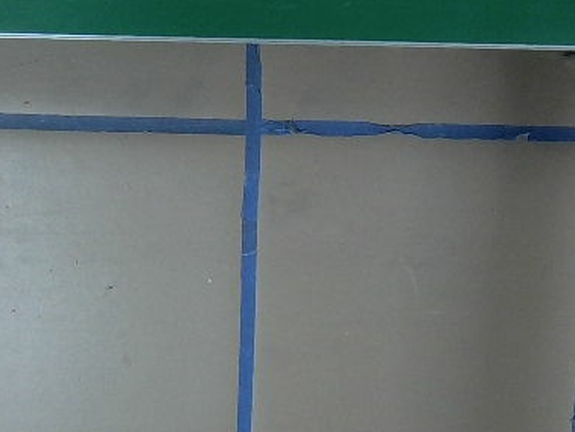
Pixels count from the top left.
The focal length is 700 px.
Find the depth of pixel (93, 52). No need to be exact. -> Approx. 45 cm.
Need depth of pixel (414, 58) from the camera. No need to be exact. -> Approx. 46 cm.
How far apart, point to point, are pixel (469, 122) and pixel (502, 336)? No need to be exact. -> Approx. 15 cm.
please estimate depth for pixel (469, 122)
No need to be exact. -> Approx. 47 cm.
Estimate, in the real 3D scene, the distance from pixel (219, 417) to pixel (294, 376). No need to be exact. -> Approx. 6 cm.
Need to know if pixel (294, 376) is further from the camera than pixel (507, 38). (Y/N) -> Y.
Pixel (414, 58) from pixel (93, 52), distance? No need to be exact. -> Approx. 21 cm.
